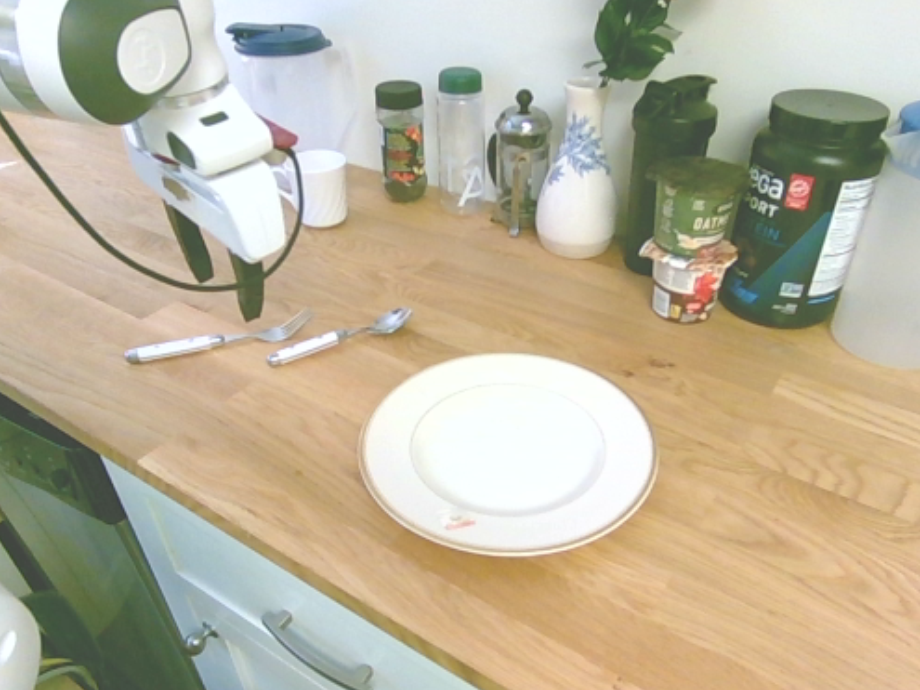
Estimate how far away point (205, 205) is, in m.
0.609
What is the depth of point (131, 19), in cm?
44.4
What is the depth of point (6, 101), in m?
0.471
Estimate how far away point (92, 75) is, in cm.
44.2
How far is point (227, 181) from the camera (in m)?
0.560
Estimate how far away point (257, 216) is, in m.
0.584
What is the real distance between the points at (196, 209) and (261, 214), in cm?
8.1
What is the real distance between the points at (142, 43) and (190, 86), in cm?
9.0
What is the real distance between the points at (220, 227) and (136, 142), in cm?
8.8
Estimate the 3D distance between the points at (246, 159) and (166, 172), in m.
0.116
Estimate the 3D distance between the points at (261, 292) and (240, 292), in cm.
2.1
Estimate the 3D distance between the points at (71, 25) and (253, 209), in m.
0.177
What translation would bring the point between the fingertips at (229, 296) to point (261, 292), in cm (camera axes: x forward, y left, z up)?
-4.1, -4.3, -0.2
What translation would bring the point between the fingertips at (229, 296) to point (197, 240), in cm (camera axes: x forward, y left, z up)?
-1.2, 2.7, 5.3
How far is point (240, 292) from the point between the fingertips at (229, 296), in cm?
6.4
